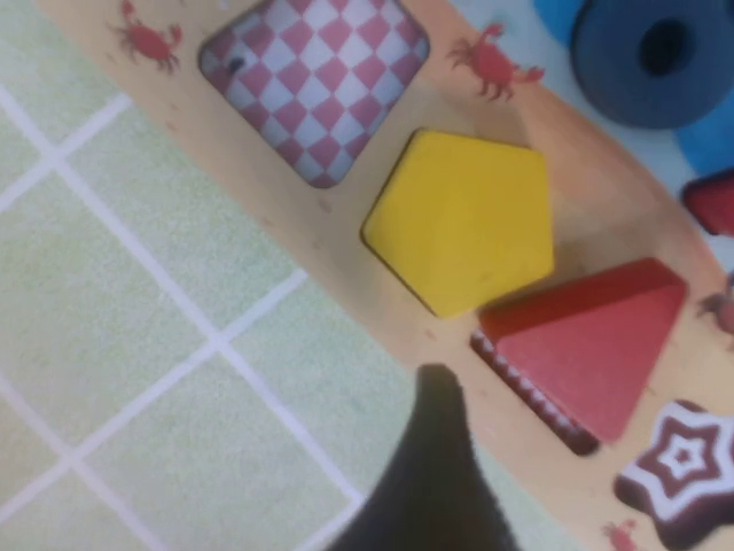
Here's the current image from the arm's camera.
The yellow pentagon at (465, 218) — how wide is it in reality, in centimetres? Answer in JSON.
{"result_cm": 3.6}

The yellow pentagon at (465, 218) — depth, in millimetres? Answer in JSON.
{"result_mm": 135}

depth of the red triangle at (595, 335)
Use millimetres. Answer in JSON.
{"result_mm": 137}

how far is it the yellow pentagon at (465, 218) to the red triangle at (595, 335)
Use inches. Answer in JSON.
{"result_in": 1.4}

